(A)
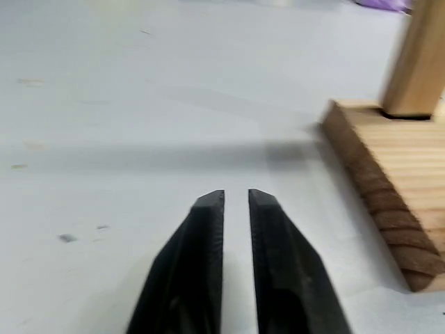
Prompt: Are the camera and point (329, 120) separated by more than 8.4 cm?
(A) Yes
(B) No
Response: (A) Yes

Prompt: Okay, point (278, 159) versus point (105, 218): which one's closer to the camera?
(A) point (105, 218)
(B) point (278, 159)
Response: (A) point (105, 218)

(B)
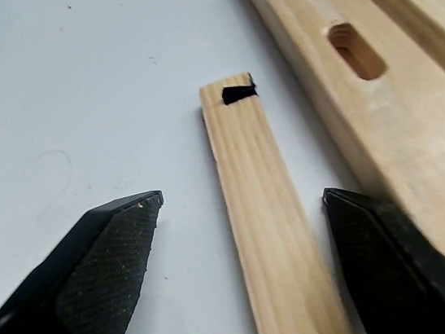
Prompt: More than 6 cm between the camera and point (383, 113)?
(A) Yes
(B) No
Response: (A) Yes

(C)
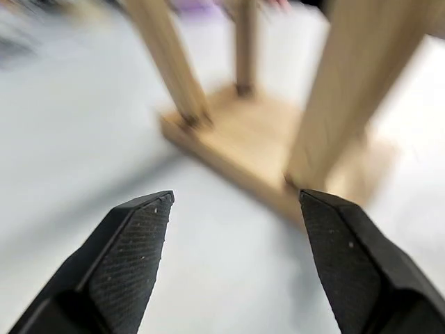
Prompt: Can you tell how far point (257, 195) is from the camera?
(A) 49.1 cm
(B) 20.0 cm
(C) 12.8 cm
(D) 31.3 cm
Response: (B) 20.0 cm

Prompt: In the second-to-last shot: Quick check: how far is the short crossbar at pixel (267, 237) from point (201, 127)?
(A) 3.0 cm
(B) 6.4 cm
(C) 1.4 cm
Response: (B) 6.4 cm

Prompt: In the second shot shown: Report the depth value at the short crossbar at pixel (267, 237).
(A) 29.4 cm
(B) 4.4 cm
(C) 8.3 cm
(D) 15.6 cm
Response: (C) 8.3 cm

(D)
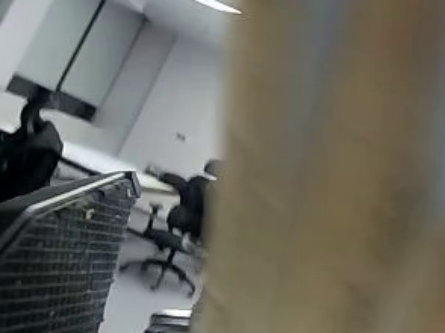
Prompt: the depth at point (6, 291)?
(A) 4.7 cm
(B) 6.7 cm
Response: (B) 6.7 cm

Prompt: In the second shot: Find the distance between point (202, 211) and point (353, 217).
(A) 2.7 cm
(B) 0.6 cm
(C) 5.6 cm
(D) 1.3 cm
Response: (C) 5.6 cm

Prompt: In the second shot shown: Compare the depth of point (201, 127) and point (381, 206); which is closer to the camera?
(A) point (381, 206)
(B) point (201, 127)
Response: (A) point (381, 206)

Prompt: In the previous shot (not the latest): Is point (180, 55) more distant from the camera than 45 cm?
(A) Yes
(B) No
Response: (B) No

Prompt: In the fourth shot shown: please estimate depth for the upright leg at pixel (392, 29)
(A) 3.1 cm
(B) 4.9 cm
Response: (B) 4.9 cm

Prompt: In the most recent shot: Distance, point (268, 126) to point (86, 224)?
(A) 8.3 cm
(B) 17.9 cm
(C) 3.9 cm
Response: (C) 3.9 cm

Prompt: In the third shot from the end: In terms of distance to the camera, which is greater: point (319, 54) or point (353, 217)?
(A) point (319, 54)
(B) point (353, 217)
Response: (A) point (319, 54)

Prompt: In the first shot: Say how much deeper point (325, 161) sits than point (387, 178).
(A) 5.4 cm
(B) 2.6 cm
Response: (B) 2.6 cm

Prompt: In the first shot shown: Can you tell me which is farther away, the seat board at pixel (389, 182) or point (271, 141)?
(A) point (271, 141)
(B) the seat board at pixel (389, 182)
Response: (A) point (271, 141)

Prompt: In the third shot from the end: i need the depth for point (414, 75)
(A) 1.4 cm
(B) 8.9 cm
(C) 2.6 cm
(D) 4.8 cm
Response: (B) 8.9 cm

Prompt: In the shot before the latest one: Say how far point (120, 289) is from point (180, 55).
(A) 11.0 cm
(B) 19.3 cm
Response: (B) 19.3 cm

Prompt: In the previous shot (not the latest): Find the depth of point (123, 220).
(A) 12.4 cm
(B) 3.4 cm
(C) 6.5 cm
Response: (C) 6.5 cm

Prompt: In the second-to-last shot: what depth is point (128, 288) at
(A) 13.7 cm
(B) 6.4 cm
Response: (B) 6.4 cm

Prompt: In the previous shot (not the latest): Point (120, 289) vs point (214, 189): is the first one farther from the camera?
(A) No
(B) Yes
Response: (A) No

